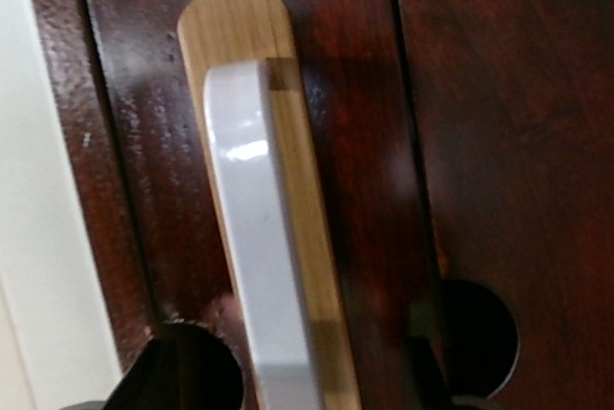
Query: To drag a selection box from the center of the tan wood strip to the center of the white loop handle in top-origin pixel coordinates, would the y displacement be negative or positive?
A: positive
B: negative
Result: A
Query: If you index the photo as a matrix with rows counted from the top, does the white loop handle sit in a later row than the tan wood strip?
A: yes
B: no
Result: A
